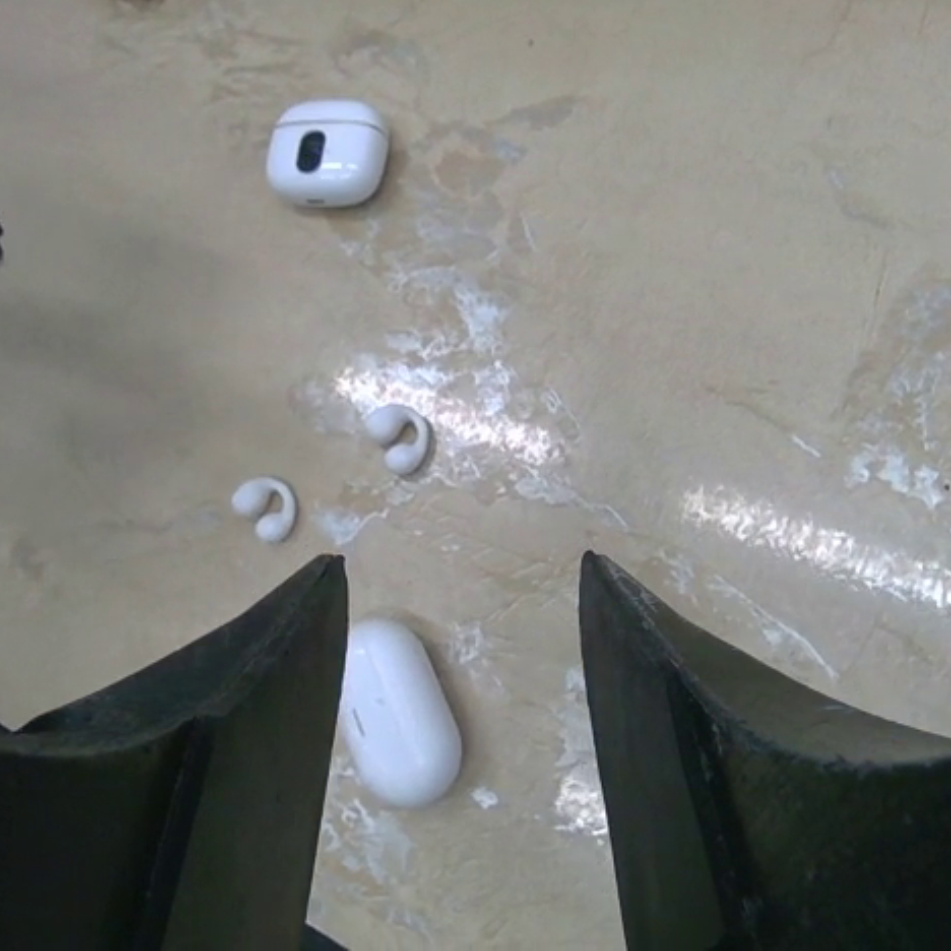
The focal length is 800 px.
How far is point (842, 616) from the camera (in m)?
0.258
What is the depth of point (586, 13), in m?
0.331
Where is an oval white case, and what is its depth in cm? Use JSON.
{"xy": [401, 712], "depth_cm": 27.2}
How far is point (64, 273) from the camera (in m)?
0.395
